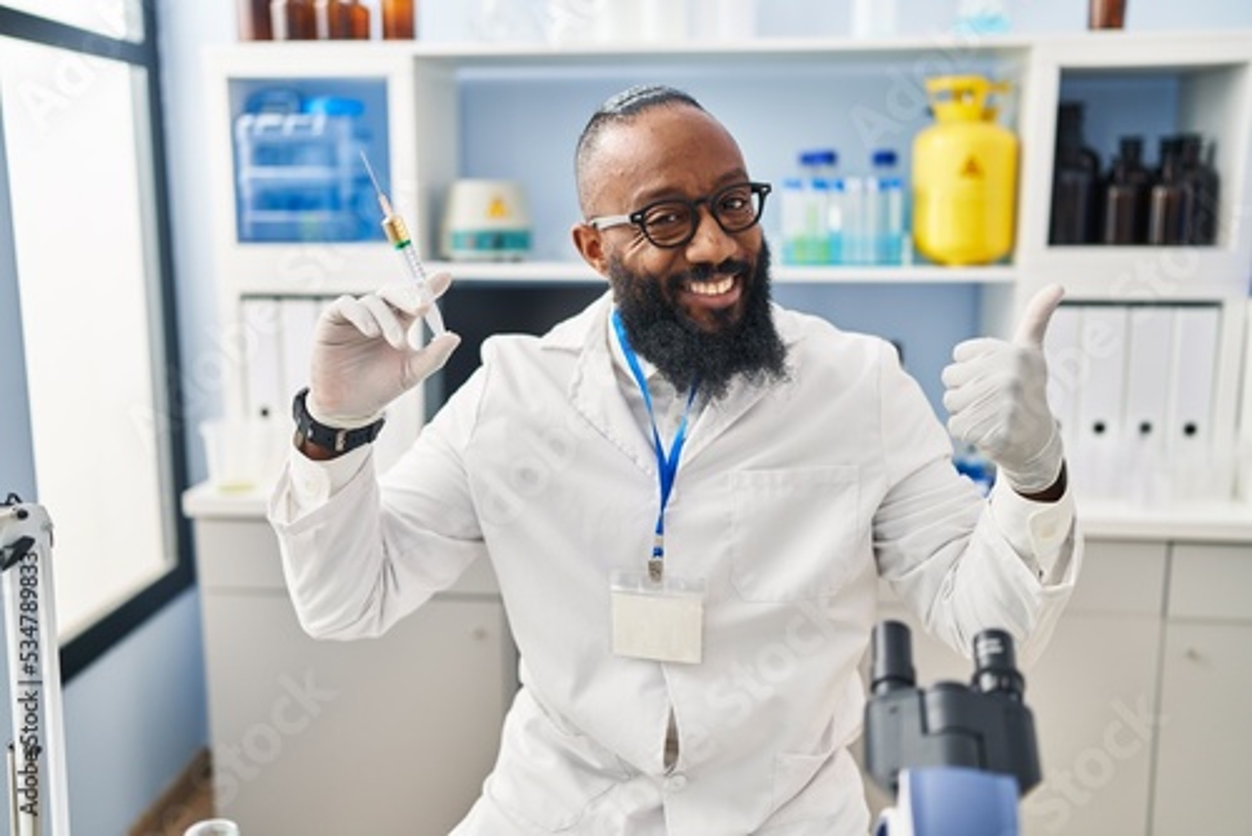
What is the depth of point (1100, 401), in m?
2.28
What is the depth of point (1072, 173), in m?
2.32
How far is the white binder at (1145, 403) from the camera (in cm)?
227.0
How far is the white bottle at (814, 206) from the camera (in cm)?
238.9
